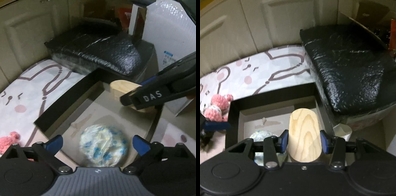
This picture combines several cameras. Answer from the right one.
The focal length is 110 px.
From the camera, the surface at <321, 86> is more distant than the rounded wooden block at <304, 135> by 10.7 cm.
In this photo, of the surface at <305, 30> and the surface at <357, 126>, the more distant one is the surface at <305, 30>.
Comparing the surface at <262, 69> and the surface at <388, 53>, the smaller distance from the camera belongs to the surface at <388, 53>.
